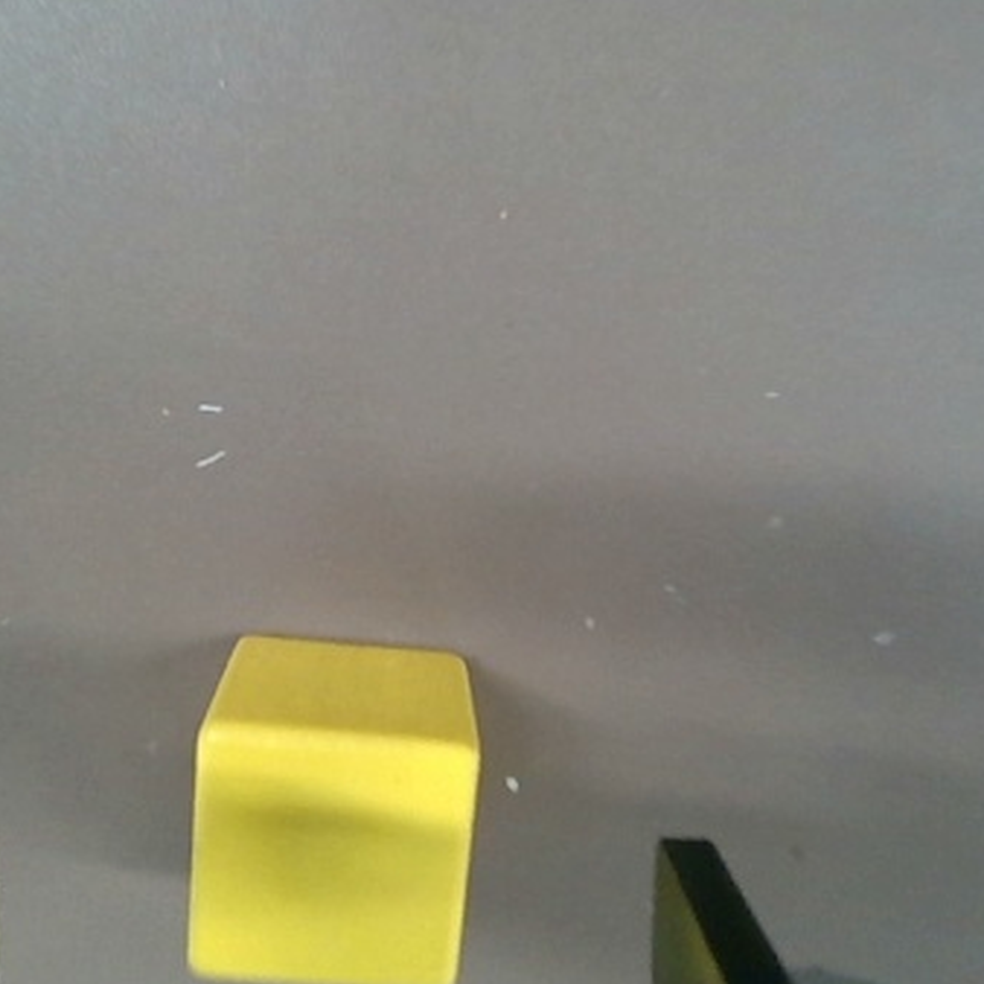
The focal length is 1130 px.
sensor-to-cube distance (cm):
19.8
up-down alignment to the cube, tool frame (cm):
up 0.4
